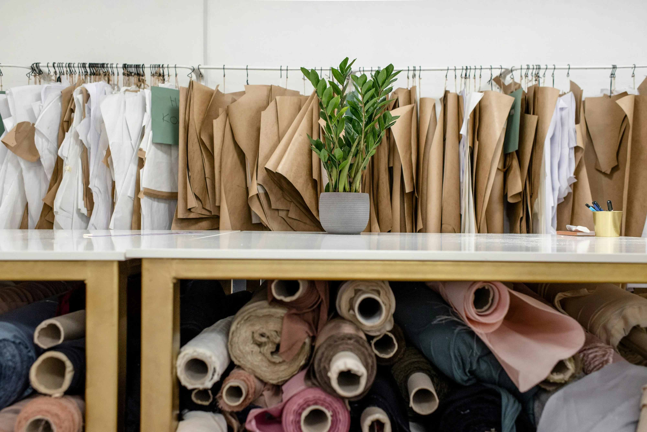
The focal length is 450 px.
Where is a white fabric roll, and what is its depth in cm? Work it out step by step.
Location: (205, 356)
Edges: (186, 387), (230, 316)
Span in pixels = √((230 - 186)² + (387 - 316)²) = 84 px
True span ≈ 15.7 cm
Distance = focal length · true span / span in pixels = 450 · 15.7 / 84 = 84.1 cm
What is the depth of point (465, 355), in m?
0.909
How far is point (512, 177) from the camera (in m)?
2.167
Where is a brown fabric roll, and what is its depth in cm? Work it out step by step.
Location: (263, 341)
Edges: (246, 304), (282, 383)
Span in pixels = √((282 - 246)² + (383 - 304)²) = 87 px
True span ≈ 17.6 cm
Distance = focal length · true span / span in pixels = 450 · 17.6 / 87 = 91.0 cm
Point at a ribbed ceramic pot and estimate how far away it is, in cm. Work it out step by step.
Location: (343, 212)
Edges: (319, 211), (368, 213)
Span in pixels = √((368 - 319)² + (213 - 211)²) = 49 px
True span ≈ 16.8 cm
Distance = focal length · true span / span in pixels = 450 · 16.8 / 49 = 154.3 cm
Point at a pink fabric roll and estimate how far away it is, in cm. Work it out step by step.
Location: (516, 329)
Edges: (427, 282), (567, 357)
Span in pixels = √((567 - 427)² + (357 - 282)²) = 159 px
True span ≈ 31.3 cm
Distance = focal length · true span / span in pixels = 450 · 31.3 / 159 = 88.6 cm
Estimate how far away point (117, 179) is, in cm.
218.9
